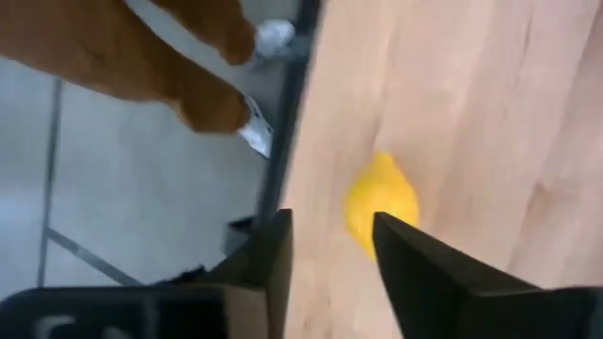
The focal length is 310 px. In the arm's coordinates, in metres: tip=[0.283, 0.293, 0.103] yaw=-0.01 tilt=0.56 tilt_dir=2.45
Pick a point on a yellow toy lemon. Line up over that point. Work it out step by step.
Yellow toy lemon: pixel (382, 192)
Spot straight below the gripper: (373, 203)
Gap right in the image ≈ 0.005 m
Gap up in the image ≈ 0.006 m
Image right, in the arm's axes = (cos(yaw), sin(yaw)) = (cos(-0.01), sin(-0.01)) = (1.000, -0.010)
Image up, in the arm's axes = (-sin(yaw), cos(yaw)) = (0.010, 1.000)
Move = gap right × image right + gap up × image up = 0.005 × (1.000, -0.010) + 0.006 × (0.010, 1.000) = (0.005, 0.006) m
Target = tip + move = (0.283, 0.293) + (0.005, 0.006) = (0.288, 0.299) m
Distance to move = √(0.005² + 0.006²) = 0.008 m
Lined up to begin with (within 0.02 m)? 0.008 < 0.02, so yes
